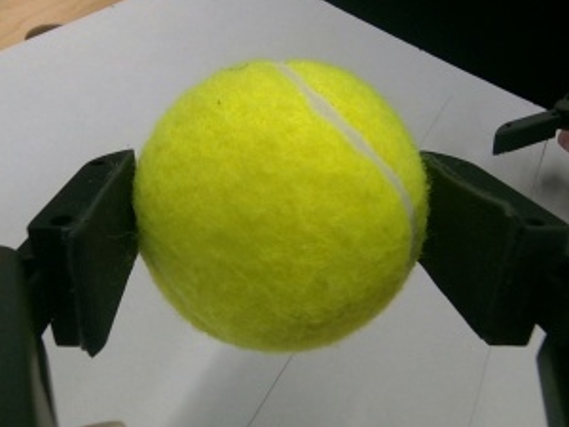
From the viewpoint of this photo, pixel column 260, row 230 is 2.5 in away.
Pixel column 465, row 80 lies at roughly 17.3 in from the camera.
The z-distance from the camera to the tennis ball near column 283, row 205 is 2.4 in.
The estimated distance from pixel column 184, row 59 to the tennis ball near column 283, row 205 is 12.6 in.
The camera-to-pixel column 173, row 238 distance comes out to 2.7 in.
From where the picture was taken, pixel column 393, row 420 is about 8.1 in away.
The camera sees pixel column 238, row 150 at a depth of 2.5 in.
